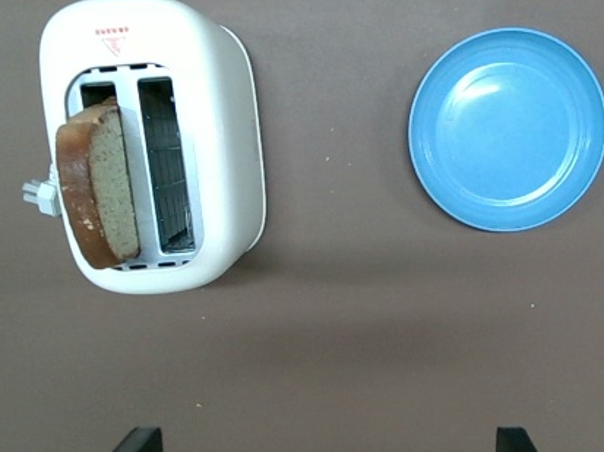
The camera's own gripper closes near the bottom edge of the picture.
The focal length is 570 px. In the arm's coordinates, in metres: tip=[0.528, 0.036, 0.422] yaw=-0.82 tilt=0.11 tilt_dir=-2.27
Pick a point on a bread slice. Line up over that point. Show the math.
Bread slice: at (91, 147)
Spot straight below the gripper: (351, 204)
Error right in the image ≈ -0.158 m
Error up in the image ≈ 0.075 m
Image right, in the arm's axes = (cos(yaw), sin(yaw)) = (cos(-0.82), sin(-0.82)) = (0.682, -0.731)
Image up, in the arm's axes = (-sin(yaw), cos(yaw)) = (0.731, 0.682)
Move = error right · image right + error up · image up = -0.158 · (0.682, -0.731) + 0.075 · (0.731, 0.682) = (-0.053, 0.167) m
Goal = tip + move = (0.528, 0.036) + (-0.053, 0.167) = (0.475, 0.203) m
Distance to move = √((-0.053)² + 0.167²) = 0.175 m
Lined up before the move (within 0.02 m)? 0.175 ≥ 0.02, so no
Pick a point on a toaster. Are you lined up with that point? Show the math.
Toaster: at (176, 69)
Spot straight below the gripper: (351, 204)
Error right in the image ≈ -0.120 m
Error up in the image ≈ 0.126 m
Image right, in the arm's axes = (cos(yaw), sin(yaw)) = (cos(-0.82), sin(-0.82)) = (0.682, -0.731)
Image up, in the arm's axes = (-sin(yaw), cos(yaw)) = (0.731, 0.682)
Move = error right · image right + error up · image up = -0.120 · (0.682, -0.731) + 0.126 · (0.731, 0.682) = (0.010, 0.174) m
Goal = tip + move = (0.528, 0.036) + (0.010, 0.174) = (0.538, 0.210) m
Distance to move = √(0.010² + 0.174²) = 0.174 m
Lined up (within 0.02 m)? 0.174 ≥ 0.02, so no
